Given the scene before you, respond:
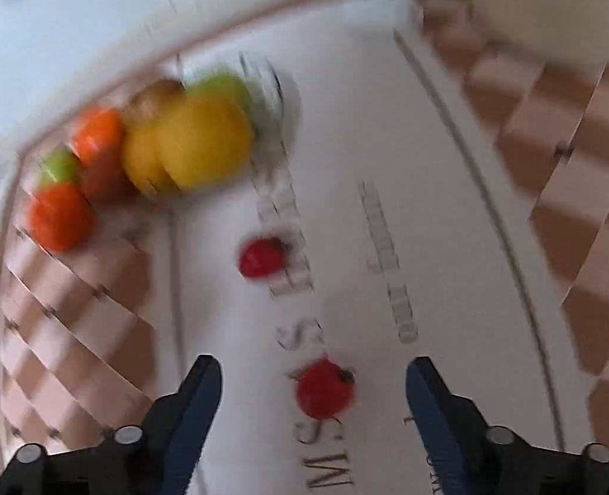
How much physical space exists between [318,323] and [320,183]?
0.317ft

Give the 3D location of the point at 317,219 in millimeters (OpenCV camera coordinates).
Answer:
(8, -18, 242)

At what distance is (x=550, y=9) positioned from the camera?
0.19m

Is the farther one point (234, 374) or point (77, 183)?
point (77, 183)

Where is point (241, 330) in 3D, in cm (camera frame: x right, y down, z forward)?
(-4.1, 5.3, 22.9)

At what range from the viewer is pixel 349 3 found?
0.31 metres

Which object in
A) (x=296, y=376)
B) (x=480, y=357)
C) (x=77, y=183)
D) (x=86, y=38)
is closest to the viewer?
(x=480, y=357)

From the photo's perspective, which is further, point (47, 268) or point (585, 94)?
point (47, 268)

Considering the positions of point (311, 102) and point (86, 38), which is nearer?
point (311, 102)

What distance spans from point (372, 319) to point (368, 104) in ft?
0.54

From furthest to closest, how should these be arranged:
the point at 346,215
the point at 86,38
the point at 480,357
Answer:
the point at 86,38 > the point at 346,215 > the point at 480,357

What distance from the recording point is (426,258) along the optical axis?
21.1 centimetres

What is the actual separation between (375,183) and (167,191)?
148 millimetres

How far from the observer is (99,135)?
0.920ft

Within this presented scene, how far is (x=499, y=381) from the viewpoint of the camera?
0.17 m

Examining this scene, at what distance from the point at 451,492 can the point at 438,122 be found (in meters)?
0.24

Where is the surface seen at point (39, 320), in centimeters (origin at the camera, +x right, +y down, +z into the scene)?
(-27.2, 7.0, 29.7)

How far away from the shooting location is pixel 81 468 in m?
0.06

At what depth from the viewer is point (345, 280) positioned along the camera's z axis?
0.22 metres

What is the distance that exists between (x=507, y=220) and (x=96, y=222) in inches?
12.83

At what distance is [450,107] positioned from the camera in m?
0.24

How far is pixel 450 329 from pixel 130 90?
424 mm

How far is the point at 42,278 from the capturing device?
0.32m
